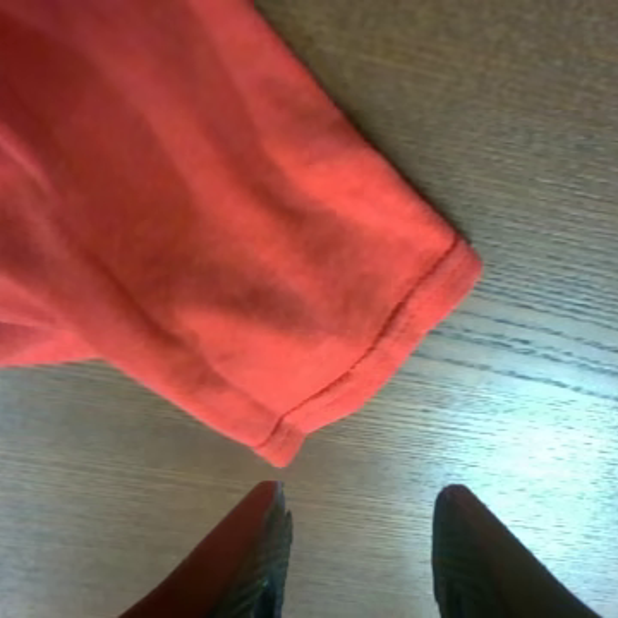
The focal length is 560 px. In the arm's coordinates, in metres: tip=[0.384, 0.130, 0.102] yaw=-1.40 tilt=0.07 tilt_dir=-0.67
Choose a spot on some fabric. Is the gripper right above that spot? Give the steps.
Fabric: at (107, 194)
Going straight down, the gripper lands at: (345, 294)
Offset right in the picture ≈ -0.074 m
Offset up in the picture ≈ 0.035 m
Picture right, in the arm's axes = (cos(yaw), sin(yaw)) = (cos(-1.40), sin(-1.40)) = (0.170, -0.985)
Picture up, in the arm's axes = (-sin(yaw), cos(yaw)) = (0.985, 0.170)
Move = offset right · picture right + offset up · picture up = -0.074 · (0.170, -0.985) + 0.035 · (0.985, 0.170) = (0.022, 0.079) m
Goal = tip + move = (0.384, 0.130) + (0.022, 0.079) = (0.406, 0.209) m
Distance to move = √(0.022² + 0.079²) = 0.082 m
Lined up (within 0.02 m)? 0.082 ≥ 0.02, so no
